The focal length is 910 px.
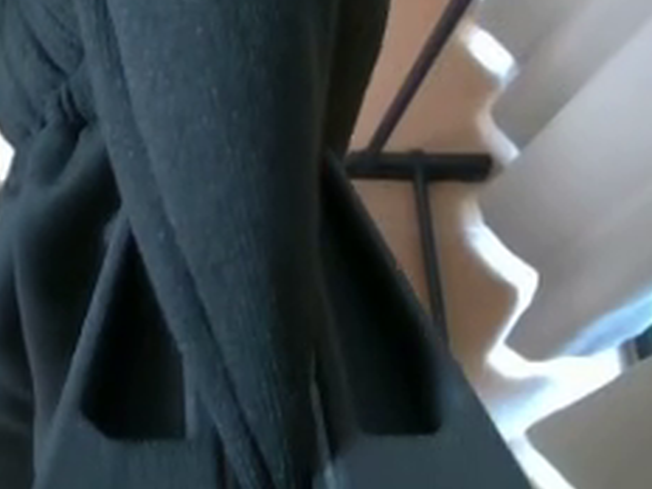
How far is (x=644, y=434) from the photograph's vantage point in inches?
44.16

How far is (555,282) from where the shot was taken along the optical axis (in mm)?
1353

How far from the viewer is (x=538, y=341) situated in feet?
4.453

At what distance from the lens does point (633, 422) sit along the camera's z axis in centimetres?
112.5

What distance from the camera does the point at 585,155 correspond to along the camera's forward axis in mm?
1253

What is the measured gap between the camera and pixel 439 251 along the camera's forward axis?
4.747 feet

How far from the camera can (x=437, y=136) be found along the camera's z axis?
5.043 feet

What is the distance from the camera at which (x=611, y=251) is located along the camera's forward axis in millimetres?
1210
